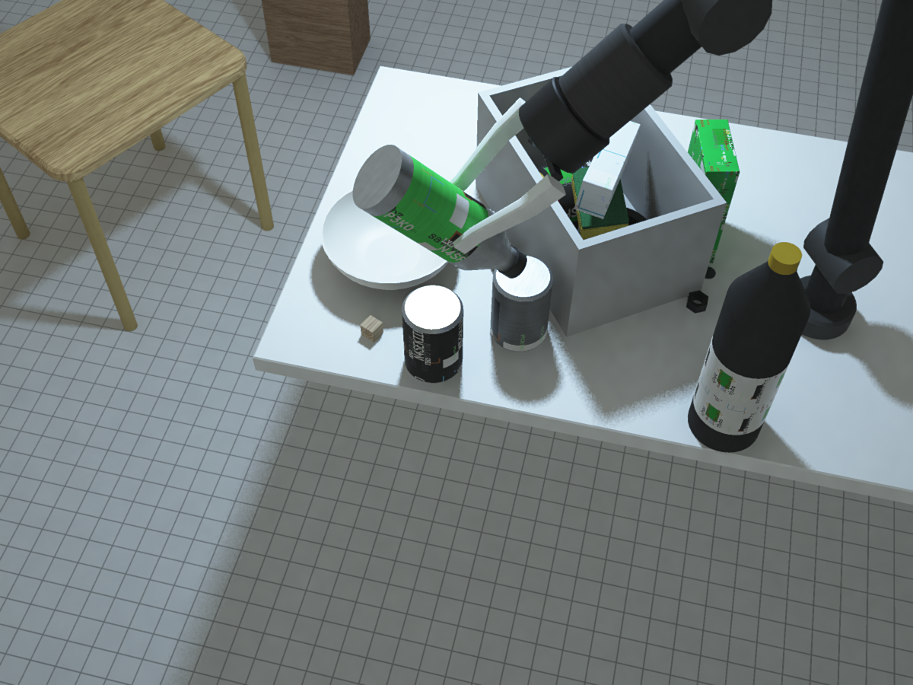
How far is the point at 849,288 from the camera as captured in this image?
4.371 ft

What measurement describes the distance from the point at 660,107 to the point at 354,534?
1346 mm

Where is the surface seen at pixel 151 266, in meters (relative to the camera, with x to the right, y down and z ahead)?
(-0.660, -0.166, 2.352)

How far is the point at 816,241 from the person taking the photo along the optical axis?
4.360ft

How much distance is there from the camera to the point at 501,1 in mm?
2920

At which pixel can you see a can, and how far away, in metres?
[433, 333], 1.278 metres

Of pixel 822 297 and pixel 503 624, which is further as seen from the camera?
pixel 503 624

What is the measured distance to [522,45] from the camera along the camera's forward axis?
9.216ft

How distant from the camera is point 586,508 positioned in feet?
6.581

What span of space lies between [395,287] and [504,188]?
205mm

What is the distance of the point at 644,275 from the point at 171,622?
3.436 ft

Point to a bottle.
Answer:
(431, 211)

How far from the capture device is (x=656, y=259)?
1.353 meters

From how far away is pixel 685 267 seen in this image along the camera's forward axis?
1.395 meters

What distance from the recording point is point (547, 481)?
6.690 ft

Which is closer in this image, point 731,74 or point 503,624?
point 503,624

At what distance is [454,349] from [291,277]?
0.282 m

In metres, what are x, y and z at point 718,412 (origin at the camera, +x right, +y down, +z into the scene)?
(0.302, 0.081, 1.252)

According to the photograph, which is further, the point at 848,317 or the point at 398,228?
the point at 848,317
